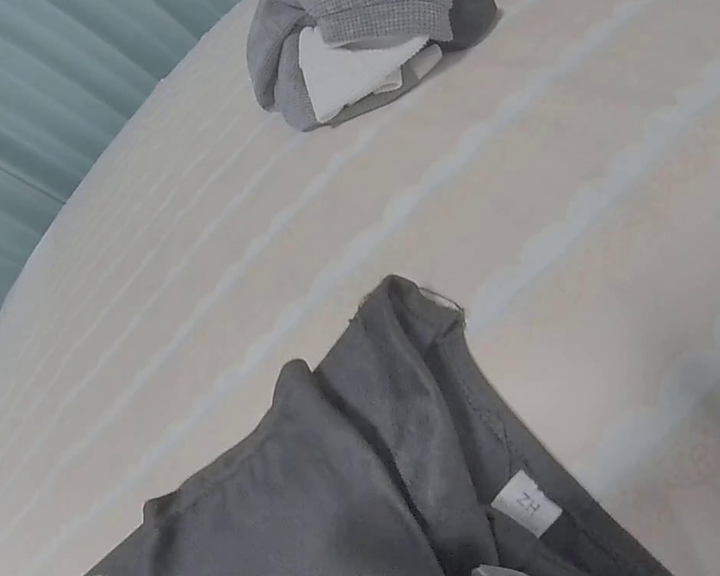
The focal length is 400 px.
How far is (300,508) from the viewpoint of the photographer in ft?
0.497

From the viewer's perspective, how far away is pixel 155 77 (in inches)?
46.81

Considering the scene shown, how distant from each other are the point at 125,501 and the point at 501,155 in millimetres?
317

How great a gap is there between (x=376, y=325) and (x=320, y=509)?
0.080 meters

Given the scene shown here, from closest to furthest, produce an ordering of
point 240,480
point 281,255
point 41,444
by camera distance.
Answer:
point 240,480 → point 281,255 → point 41,444

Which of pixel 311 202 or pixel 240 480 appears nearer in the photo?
pixel 240 480

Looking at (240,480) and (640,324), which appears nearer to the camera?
(640,324)

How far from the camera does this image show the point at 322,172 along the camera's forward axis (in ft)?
0.919

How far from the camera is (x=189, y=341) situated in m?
0.267

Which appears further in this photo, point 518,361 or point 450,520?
point 518,361

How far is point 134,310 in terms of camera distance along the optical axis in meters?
0.346

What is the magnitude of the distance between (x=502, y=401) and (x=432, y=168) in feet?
0.446

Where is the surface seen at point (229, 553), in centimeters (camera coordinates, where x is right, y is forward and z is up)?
(-6.0, 15.5, -12.6)

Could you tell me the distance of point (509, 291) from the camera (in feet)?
0.549

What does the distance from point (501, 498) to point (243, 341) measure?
16.9 centimetres

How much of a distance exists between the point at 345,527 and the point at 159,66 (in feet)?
4.869

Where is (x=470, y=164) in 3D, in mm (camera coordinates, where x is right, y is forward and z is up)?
(59, 214, 65)

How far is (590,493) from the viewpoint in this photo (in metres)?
0.114

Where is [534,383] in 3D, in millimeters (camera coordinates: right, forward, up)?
(66, 143, -33)

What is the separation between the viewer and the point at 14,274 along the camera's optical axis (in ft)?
4.317

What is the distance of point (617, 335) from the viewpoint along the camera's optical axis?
13.7cm

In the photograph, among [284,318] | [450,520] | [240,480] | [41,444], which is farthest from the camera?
[41,444]

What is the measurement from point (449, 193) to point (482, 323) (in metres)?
0.077
